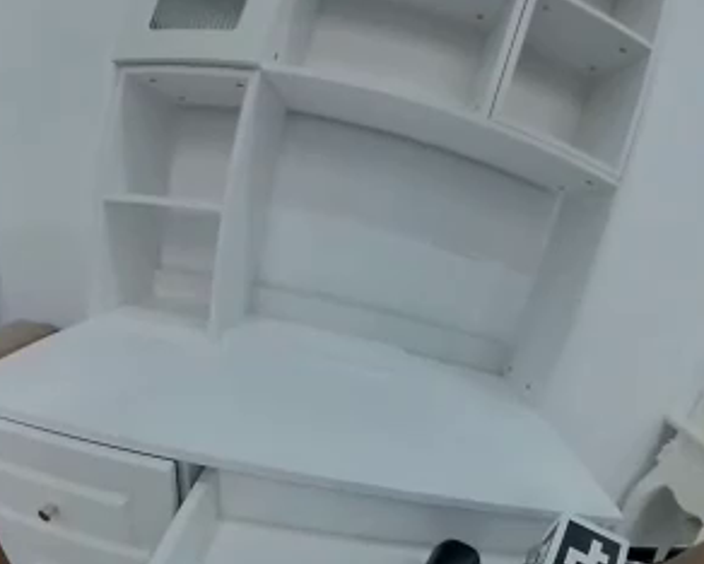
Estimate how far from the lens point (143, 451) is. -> 37.7 cm
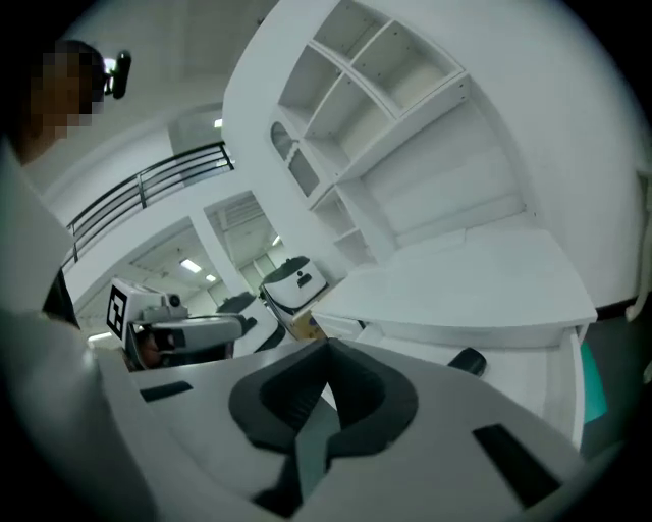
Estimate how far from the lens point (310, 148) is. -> 70.2 cm
